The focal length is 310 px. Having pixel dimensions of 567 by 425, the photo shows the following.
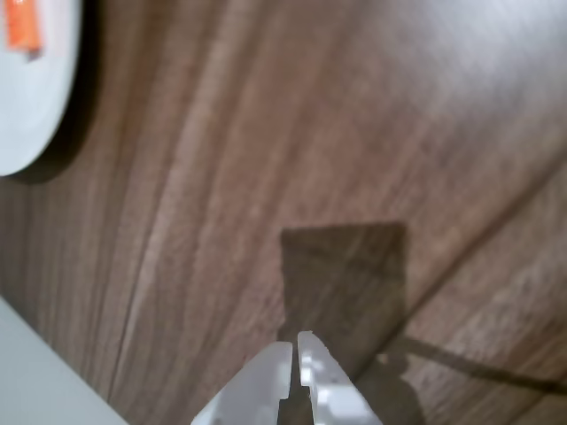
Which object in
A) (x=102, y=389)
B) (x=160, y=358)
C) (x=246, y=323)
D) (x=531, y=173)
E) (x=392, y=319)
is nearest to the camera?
(x=531, y=173)

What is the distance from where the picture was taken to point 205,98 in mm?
164

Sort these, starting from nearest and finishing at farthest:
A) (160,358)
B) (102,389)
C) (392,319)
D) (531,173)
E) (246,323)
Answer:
(531,173), (392,319), (246,323), (160,358), (102,389)

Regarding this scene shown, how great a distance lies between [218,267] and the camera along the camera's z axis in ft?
0.606

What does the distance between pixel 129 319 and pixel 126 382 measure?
0.226ft

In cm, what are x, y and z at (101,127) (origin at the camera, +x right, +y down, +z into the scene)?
(-10.5, -6.9, 20.6)

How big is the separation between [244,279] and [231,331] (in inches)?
1.48

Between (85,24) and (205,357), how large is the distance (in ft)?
0.745

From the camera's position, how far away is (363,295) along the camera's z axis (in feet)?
0.477

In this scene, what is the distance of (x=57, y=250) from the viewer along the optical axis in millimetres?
265

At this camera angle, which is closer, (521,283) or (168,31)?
(521,283)

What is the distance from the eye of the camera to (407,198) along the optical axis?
0.128 metres

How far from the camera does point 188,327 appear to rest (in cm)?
20.8

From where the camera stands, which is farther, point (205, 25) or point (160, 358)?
point (160, 358)

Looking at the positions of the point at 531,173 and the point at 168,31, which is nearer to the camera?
the point at 531,173

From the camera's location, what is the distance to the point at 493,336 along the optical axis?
12.3cm

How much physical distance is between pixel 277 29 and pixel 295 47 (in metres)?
0.012

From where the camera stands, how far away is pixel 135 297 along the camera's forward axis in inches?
8.96

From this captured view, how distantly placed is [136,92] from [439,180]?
17.0cm

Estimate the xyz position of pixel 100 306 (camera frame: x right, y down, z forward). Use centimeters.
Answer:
(-12.9, 6.1, 25.2)

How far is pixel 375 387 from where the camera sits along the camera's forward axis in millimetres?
152

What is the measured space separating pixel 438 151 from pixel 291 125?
63 millimetres

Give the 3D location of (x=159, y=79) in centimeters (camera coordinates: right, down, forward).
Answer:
(-5.7, -8.7, 17.6)
